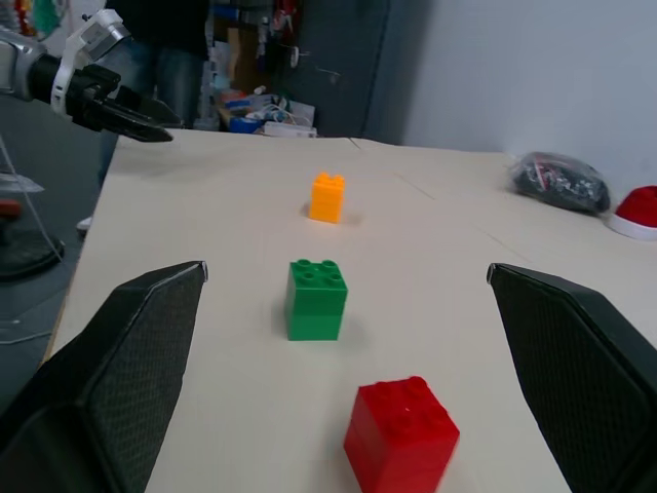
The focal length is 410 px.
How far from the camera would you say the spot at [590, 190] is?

60.2 cm

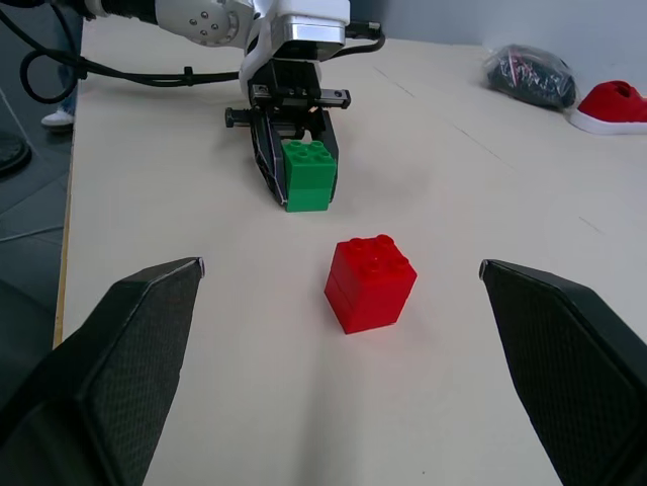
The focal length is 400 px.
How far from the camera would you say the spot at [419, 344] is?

20.2 cm

